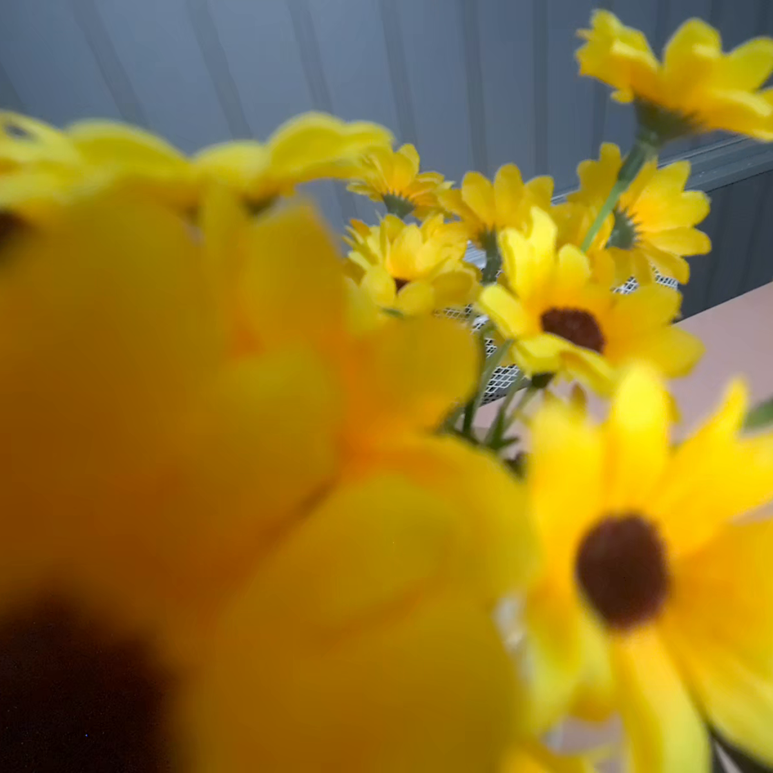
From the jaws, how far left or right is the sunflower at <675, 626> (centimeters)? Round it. Right by 4 cm
